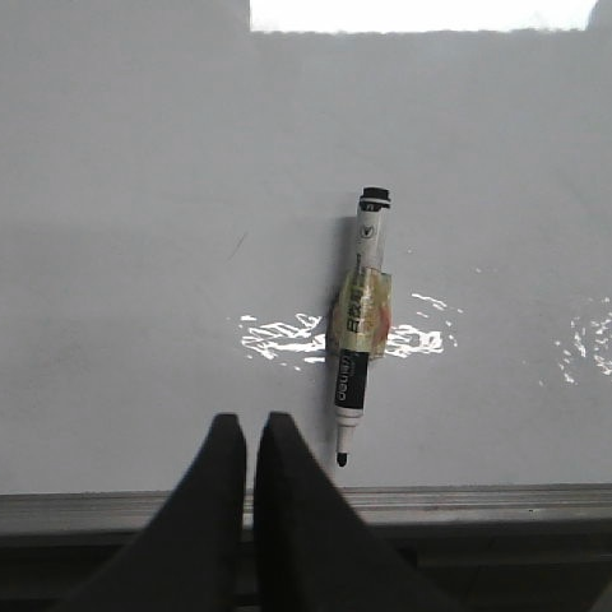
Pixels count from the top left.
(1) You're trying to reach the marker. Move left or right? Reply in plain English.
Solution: right
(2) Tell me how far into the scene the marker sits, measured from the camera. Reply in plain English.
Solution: About 11.8 inches.
